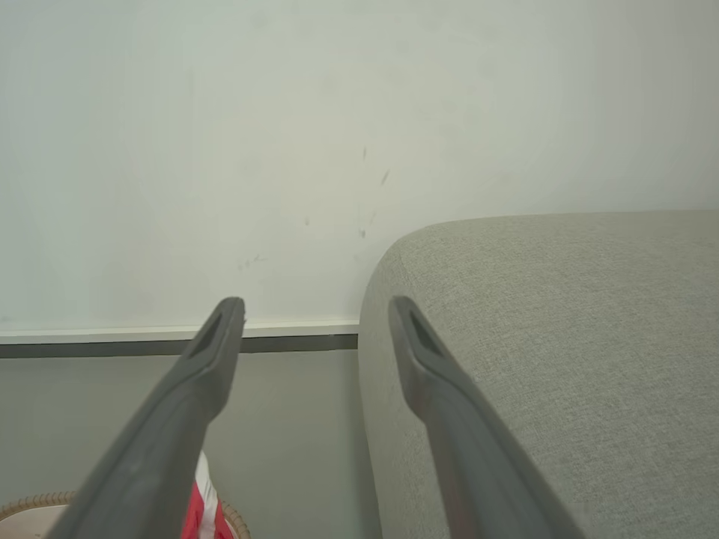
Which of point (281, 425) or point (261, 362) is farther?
point (261, 362)

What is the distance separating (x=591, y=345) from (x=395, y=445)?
0.537 feet

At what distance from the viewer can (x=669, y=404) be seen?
0.20m

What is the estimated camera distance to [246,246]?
1.923ft

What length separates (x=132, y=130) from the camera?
0.48 meters

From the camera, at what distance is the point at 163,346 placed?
0.67m

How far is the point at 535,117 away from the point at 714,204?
0.38m

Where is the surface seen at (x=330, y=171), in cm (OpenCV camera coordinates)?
(-4.4, -14.4, 54.3)

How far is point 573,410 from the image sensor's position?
0.684ft

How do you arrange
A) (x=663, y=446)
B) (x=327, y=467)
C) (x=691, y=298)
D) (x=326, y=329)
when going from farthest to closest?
(x=326, y=329) > (x=327, y=467) > (x=691, y=298) > (x=663, y=446)

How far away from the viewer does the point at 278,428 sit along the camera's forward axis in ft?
1.84

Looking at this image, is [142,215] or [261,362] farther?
[261,362]

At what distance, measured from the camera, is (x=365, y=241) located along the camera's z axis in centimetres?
60.2

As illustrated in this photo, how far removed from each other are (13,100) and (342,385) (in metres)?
0.66

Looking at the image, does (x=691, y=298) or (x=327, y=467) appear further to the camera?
(x=327, y=467)

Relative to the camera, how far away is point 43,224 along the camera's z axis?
530 millimetres

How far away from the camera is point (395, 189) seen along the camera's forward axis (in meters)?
0.57

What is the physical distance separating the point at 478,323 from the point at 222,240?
0.44m

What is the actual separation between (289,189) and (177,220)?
18.5 centimetres

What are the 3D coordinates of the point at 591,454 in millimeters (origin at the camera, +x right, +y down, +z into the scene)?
(122, 97, 187)

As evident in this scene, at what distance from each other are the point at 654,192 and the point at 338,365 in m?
0.61

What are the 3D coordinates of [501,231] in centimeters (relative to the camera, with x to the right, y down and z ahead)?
(14.9, -3.9, 39.8)

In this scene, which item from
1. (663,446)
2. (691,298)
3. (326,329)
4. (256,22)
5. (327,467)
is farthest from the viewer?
(326,329)
